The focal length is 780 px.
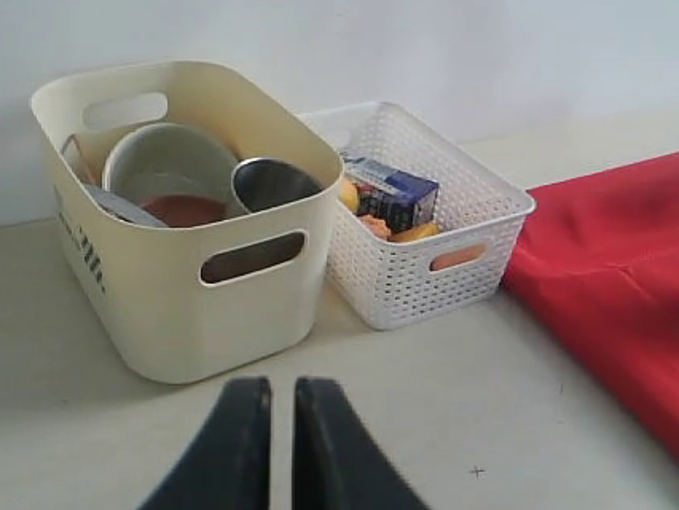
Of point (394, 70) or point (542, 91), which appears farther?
point (542, 91)

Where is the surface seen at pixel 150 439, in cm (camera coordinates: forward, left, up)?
(50.6, 12.2, -11.9)

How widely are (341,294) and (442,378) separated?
11.1 cm

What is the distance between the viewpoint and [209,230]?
460mm

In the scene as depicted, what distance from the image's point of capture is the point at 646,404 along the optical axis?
0.559 metres

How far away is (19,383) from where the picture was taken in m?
0.534

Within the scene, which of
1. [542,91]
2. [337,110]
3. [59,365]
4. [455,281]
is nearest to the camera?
[59,365]

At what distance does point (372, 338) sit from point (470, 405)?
0.090m

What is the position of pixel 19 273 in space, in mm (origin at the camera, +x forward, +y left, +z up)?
(629, 262, -15)

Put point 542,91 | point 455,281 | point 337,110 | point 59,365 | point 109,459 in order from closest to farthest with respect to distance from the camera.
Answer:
1. point 109,459
2. point 59,365
3. point 455,281
4. point 337,110
5. point 542,91

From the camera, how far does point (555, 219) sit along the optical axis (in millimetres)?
742

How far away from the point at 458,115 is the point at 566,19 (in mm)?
146

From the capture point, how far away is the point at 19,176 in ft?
2.163

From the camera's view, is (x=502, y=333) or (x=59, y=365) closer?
(x=59, y=365)

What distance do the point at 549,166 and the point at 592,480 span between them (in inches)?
16.24

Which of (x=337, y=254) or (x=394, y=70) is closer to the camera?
(x=337, y=254)

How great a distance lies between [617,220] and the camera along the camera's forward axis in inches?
29.70

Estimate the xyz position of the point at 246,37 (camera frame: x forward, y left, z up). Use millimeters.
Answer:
(679, 82, 191)

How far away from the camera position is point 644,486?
515 mm

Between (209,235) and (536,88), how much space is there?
1.751ft

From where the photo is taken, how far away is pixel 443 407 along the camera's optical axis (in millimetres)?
552

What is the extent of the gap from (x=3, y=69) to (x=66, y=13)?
0.066 meters

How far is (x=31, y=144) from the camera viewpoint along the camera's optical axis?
2.123 ft
